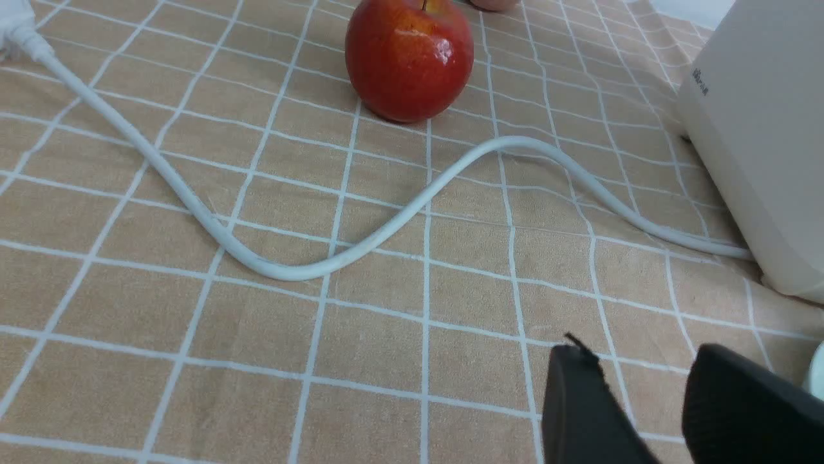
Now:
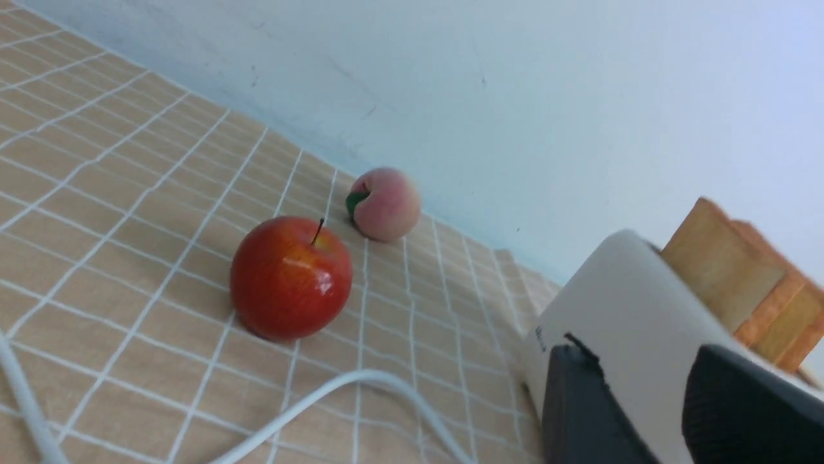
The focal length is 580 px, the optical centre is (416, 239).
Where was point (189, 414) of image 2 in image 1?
[340, 196]
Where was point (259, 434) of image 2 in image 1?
[410, 207]
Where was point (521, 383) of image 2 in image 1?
[680, 134]
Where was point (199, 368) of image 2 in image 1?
[340, 156]
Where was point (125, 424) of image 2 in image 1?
[284, 210]
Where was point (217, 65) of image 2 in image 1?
out of view
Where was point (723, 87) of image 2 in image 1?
out of view
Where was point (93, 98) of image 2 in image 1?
out of view
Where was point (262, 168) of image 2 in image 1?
out of view
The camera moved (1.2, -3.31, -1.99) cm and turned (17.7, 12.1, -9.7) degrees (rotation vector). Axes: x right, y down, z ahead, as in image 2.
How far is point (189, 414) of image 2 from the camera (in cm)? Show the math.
Same point in image 1: (340, 196)
Lens distortion: small
Without the rotation = (340, 196) rotated by (-17.7, -12.1, 9.7) degrees = (199, 356)
Shift in y = 356 - 414 = -58 px
Pixels from centre = 356 - 239 = 117 px
Depth = (focal length * move down - pixels from centre * move ahead) / shift = (580 * (-3.31) - 117 * (-1.99)) / (-58) = (-1919.8 - (-232.83)) / (-58) = -1686.97 / (-58) = 29.1 cm
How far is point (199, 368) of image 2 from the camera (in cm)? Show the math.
Same point in image 1: (340, 156)
Lens distortion: small
Without the rotation = (340, 156) rotated by (-17.7, -12.1, 9.7) degrees = (210, 314)
Shift in y = 314 - 368 = -54 px
Pixels from centre = 314 - 239 = 75 px
Depth = (focal length * move down - pixels from centre * move ahead) / shift = (580 * (-3.31) - 75 * (-1.99)) / (-54) = (-1919.8 - (-149.25)) / (-54) = -1770.55 / (-54) = 32.8 cm
